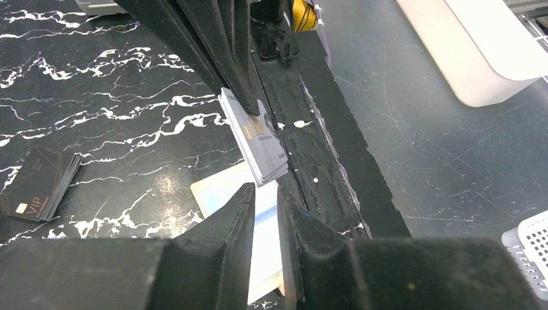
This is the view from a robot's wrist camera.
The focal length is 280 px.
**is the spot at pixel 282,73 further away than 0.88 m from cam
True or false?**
False

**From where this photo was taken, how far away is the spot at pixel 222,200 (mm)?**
361 mm

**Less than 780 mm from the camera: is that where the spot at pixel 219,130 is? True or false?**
True

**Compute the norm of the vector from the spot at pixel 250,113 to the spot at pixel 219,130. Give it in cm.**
24.0 cm

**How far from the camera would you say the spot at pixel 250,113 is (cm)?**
17.3 cm

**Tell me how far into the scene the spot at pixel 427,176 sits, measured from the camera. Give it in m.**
0.402 m

